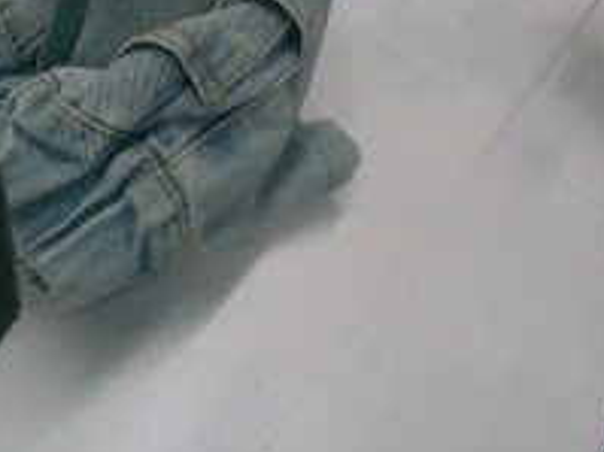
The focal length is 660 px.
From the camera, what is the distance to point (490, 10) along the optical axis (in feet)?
1.400

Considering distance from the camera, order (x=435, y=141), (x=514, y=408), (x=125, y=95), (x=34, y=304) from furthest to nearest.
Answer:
(x=435, y=141), (x=514, y=408), (x=34, y=304), (x=125, y=95)

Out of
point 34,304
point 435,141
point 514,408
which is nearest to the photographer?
point 34,304

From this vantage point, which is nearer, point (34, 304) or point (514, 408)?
point (34, 304)

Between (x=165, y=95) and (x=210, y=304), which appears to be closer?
(x=165, y=95)

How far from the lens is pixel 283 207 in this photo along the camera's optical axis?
10.12 inches

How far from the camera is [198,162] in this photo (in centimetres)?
20.2

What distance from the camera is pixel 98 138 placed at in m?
0.184

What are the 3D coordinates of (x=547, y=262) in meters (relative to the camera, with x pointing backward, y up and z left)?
(-0.313, -0.017, -0.116)

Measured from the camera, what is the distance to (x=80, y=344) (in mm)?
217

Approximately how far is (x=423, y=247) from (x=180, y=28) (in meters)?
0.150

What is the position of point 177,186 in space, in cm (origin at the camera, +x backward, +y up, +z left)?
(-19.6, 1.2, 3.7)

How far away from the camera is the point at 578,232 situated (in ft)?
1.093

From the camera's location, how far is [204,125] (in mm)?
205

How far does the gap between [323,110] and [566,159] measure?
0.143m

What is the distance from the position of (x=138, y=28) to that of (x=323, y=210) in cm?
11.5

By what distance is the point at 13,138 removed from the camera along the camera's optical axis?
0.596 ft

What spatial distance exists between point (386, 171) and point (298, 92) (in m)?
0.094

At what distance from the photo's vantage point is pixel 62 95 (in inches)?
7.24

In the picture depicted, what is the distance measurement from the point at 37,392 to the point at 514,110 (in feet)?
0.949

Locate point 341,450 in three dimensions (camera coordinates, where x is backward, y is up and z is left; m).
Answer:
(-0.225, -0.078, -0.014)

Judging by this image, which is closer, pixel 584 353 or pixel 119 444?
pixel 119 444

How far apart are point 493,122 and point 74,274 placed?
25.5cm
